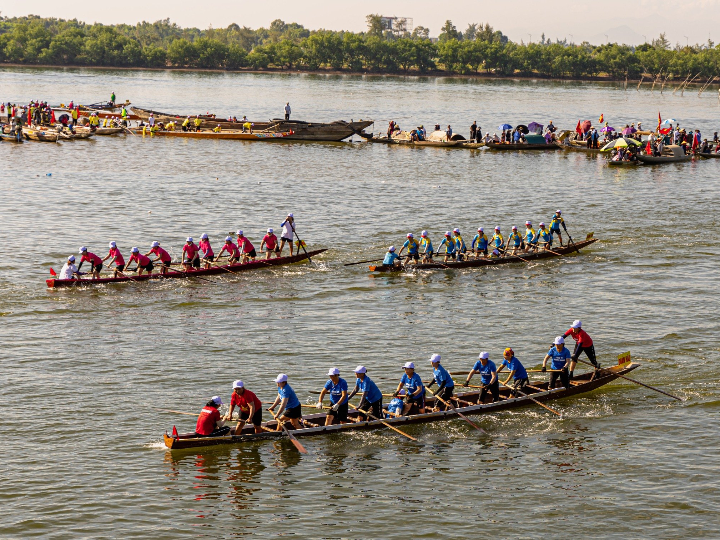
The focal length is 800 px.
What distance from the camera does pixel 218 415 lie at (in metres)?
21.2

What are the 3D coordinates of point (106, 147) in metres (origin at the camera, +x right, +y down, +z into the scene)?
(-23.64, -11.47, 75.39)

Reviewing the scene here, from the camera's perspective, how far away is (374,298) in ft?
112

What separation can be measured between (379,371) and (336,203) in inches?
1072

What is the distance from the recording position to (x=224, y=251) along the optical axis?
39.5m

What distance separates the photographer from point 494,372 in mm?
23287

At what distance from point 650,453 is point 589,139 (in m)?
61.7

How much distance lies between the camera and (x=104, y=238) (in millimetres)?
41866

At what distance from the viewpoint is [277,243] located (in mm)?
41361

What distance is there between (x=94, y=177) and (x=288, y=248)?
2517 centimetres

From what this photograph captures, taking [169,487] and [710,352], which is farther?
[710,352]

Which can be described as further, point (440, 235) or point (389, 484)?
point (440, 235)

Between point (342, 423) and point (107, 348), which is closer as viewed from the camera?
point (342, 423)

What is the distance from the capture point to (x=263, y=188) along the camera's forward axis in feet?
189

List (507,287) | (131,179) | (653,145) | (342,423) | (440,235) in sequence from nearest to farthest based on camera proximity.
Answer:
(342,423), (507,287), (440,235), (131,179), (653,145)

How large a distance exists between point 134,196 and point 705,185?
1699 inches

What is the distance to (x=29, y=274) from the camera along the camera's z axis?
35.5m

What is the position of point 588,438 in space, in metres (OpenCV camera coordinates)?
(6.47, 4.77, 22.70)

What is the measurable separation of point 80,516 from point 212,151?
59343mm

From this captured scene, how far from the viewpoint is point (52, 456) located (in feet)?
68.7

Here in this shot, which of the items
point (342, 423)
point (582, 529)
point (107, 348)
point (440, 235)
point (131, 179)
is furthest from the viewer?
point (131, 179)

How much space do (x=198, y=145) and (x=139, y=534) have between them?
211ft

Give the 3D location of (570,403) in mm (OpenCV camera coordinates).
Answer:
(6467, 4106, 24665)
